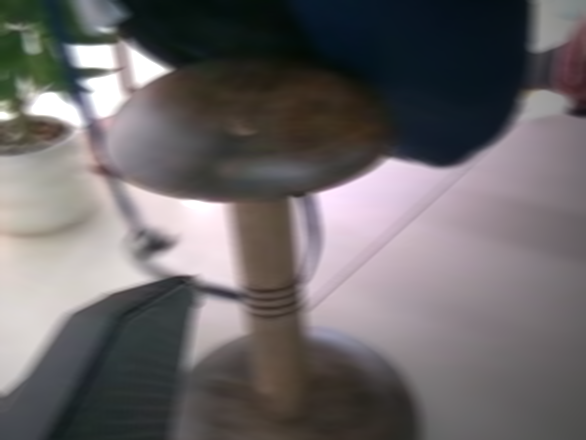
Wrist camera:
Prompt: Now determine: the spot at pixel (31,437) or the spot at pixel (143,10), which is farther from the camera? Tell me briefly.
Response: That's the spot at pixel (143,10).

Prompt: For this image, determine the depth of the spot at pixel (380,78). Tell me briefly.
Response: Looks like 0.266 metres.

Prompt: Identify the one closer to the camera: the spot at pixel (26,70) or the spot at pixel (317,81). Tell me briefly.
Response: It looks like the spot at pixel (317,81) is nearer.

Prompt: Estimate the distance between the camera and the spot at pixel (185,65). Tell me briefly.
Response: Roughly 0.273 metres.

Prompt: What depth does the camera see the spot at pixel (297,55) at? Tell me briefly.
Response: 0.264 metres from the camera.

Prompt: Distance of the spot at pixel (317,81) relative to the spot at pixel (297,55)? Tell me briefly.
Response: Around 0.024 metres, point to point.

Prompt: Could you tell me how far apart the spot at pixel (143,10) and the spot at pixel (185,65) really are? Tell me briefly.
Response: The distance is about 0.030 metres.

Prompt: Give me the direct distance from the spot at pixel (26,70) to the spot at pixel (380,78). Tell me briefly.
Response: About 0.353 metres, straight-line.

